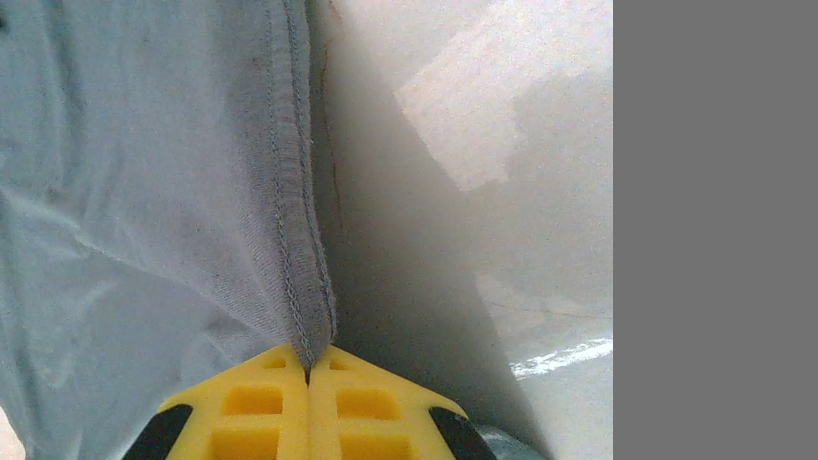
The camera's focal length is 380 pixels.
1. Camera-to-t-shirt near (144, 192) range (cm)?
21.3 cm
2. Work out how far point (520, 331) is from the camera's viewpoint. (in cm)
12.9 cm
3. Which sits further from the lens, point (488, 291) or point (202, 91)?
point (202, 91)
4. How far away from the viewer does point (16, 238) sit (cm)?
31.9 cm
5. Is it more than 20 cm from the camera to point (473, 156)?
no
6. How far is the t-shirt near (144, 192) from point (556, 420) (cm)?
21.6 cm
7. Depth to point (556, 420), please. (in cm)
13.0 cm
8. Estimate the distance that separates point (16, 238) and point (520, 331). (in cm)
37.4 cm
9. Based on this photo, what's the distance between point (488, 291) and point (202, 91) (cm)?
14.4 cm
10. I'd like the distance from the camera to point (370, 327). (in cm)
16.1 cm
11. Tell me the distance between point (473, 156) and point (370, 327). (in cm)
8.1 cm
